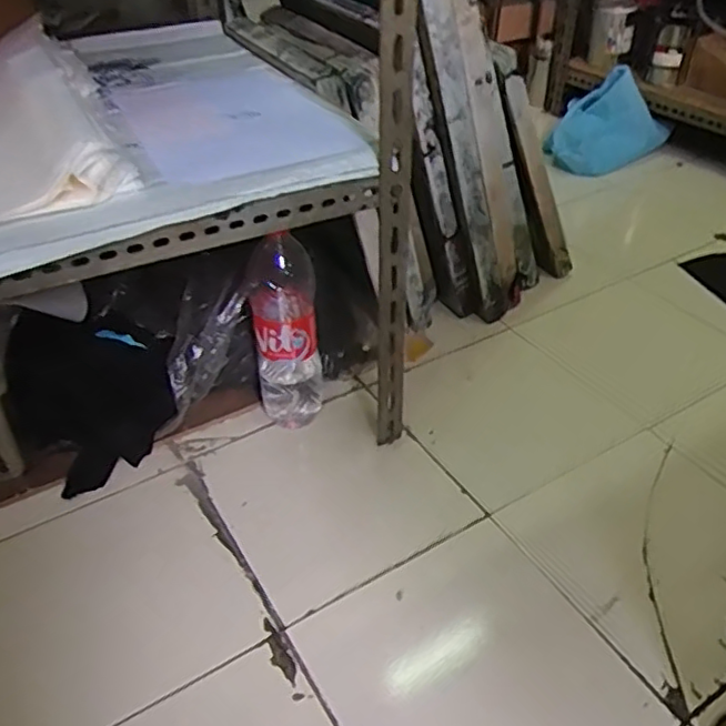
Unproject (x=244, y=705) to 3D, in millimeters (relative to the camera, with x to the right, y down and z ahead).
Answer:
(-123, 357, 713)

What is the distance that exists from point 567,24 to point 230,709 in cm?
188.6

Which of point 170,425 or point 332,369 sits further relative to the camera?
point 332,369

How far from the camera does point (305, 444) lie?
1.000 meters

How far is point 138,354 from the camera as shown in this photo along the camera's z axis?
3.538 ft

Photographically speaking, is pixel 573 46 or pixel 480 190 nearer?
pixel 480 190

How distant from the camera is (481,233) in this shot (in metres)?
1.089

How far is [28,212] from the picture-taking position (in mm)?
649

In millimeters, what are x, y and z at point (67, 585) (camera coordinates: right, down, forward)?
(-390, 293, 901)

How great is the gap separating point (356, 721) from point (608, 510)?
41.1 centimetres

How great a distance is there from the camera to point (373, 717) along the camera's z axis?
69.8cm

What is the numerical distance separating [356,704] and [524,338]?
704 mm

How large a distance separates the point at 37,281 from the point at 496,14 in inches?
74.24

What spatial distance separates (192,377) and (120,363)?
156mm

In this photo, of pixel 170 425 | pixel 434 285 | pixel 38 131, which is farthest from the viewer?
pixel 434 285

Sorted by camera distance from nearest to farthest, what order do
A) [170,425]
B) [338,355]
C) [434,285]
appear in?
1. [170,425]
2. [338,355]
3. [434,285]

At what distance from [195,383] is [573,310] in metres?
0.705

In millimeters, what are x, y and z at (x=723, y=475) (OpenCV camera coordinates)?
(491, 154, 933)

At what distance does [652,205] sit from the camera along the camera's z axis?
5.796ft

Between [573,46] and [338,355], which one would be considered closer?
[338,355]

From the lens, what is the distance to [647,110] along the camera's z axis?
5.787 feet

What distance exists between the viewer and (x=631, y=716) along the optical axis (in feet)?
2.259

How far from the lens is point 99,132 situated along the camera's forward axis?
748 millimetres
